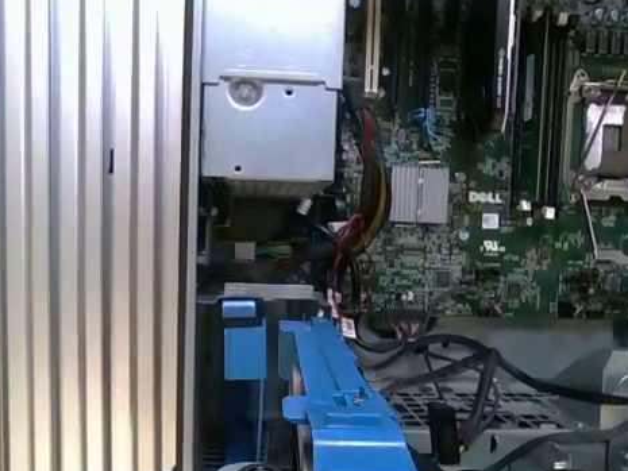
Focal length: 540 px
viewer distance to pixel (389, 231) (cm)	41.8
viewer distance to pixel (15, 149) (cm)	39.8
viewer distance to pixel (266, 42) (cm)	25.8
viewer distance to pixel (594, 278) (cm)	42.7
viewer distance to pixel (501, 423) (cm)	35.7
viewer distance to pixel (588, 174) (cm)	43.5
